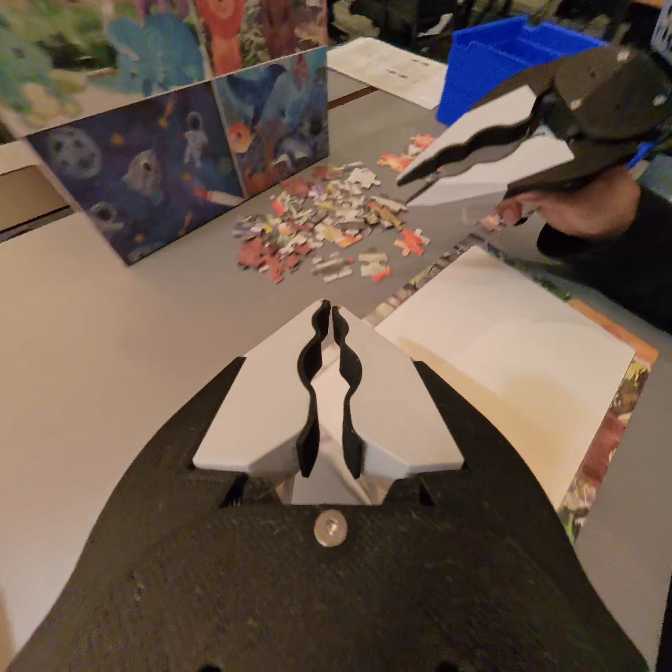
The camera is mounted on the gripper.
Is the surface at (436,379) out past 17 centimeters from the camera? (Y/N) N
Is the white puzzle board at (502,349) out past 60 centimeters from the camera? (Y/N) N
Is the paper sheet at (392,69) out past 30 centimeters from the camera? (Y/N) Y
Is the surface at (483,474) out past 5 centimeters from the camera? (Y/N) Y
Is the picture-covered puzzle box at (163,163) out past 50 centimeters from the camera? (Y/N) N
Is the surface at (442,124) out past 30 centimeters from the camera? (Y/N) Y
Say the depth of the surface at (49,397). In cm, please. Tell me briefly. It's roughly 20.8 centimeters from the lens.
